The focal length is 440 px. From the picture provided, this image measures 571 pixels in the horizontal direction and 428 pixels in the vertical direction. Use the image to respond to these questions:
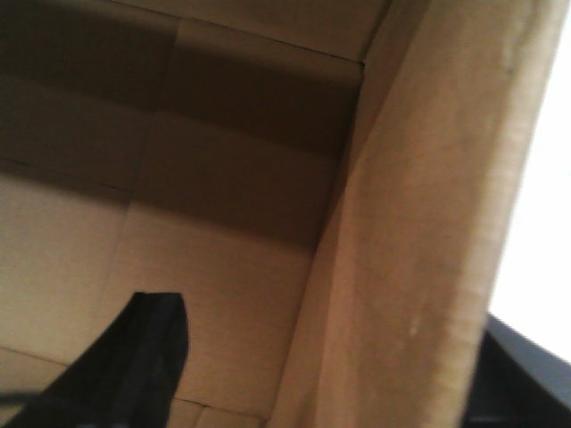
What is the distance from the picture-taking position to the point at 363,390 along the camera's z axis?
86mm

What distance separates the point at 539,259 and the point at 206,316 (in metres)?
0.25

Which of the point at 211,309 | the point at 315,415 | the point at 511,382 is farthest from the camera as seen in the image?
the point at 211,309

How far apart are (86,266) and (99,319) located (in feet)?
0.12

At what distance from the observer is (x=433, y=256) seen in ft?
0.22

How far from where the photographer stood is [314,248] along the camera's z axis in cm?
29.4

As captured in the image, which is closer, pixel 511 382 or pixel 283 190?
pixel 511 382

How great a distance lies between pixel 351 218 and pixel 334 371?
7.2cm

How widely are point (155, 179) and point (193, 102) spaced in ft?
0.19

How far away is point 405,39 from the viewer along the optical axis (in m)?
0.15

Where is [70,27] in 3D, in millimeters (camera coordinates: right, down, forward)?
(-150, -121, 309)

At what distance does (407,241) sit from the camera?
8.2 centimetres

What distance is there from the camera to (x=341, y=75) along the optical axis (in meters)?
0.29

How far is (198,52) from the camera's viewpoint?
0.30m

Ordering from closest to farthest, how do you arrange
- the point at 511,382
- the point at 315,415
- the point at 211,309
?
the point at 511,382, the point at 315,415, the point at 211,309

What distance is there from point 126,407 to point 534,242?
1.099ft

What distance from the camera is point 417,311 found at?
2.60 inches

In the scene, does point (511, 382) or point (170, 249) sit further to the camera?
point (170, 249)

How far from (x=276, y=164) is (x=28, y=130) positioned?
0.17 m

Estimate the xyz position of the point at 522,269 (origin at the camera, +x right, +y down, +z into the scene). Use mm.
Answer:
(176, 52, 328)

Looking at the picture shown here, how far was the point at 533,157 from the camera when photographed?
31.4cm

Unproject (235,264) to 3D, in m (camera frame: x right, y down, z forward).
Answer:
(-0.033, 0.043, 0.294)

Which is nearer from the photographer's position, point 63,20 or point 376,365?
point 376,365
